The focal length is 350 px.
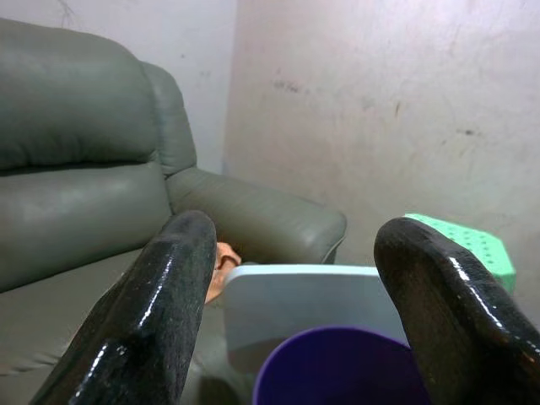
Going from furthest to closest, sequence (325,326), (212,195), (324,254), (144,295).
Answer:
1. (212,195)
2. (324,254)
3. (325,326)
4. (144,295)

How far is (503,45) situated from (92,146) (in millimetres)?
1087

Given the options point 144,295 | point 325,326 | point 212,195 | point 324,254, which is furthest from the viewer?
point 212,195

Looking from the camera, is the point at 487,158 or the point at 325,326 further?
the point at 487,158

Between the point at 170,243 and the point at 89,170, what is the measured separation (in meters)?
0.936

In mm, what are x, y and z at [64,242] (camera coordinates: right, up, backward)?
(-519, -95, -826)

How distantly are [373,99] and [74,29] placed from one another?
36.88 inches

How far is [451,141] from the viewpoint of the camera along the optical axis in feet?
3.225

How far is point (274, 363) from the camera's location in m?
0.429

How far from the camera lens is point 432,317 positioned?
72mm

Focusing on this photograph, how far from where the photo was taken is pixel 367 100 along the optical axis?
1.121 metres

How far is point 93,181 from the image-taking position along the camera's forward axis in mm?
877

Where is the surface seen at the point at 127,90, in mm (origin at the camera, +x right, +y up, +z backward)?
(-404, 306, -917)

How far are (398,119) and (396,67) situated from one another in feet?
0.519

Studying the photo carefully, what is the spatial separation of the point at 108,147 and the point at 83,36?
0.305 meters

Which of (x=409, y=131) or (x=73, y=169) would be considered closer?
(x=73, y=169)

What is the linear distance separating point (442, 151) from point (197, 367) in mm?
868

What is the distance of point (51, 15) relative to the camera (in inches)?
37.42

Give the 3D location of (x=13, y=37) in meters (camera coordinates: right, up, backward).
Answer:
(-0.625, 0.393, -0.798)

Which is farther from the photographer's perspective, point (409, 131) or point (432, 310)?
point (409, 131)

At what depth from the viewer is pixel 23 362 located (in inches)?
22.03

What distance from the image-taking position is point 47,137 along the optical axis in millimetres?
816

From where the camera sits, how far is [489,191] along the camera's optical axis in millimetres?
945
